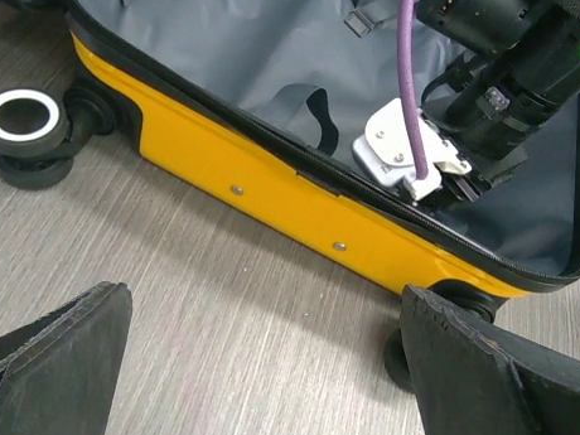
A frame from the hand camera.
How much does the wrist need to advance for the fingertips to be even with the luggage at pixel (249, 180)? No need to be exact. 7 inches
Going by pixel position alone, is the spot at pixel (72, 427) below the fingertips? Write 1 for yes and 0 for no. 1
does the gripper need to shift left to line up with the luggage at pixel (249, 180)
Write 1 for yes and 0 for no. 1
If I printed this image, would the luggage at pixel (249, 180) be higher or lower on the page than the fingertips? higher
